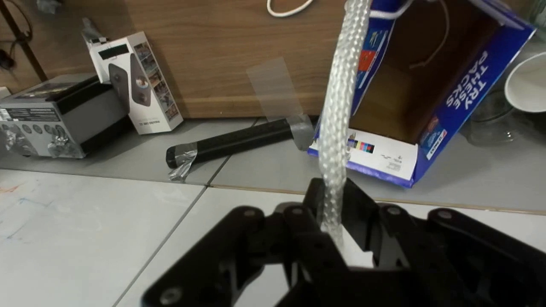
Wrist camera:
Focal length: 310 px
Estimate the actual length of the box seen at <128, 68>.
End to end, the box seen at <128, 68> spans about 23.0 centimeters.
